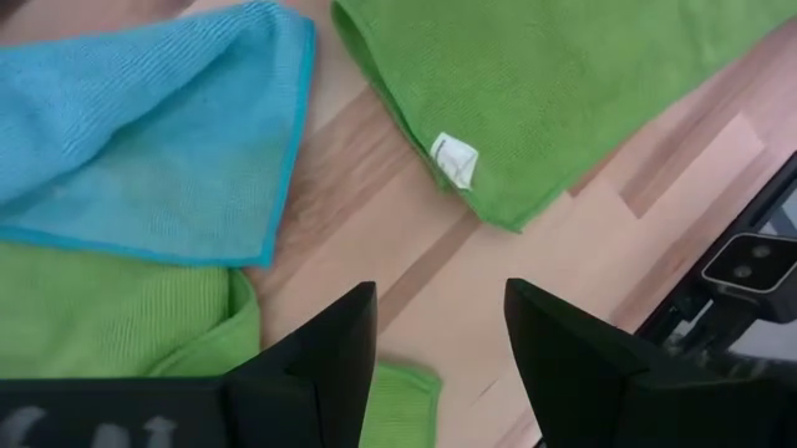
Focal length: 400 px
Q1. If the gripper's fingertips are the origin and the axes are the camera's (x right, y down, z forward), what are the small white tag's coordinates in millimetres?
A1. [17, -56, 95]

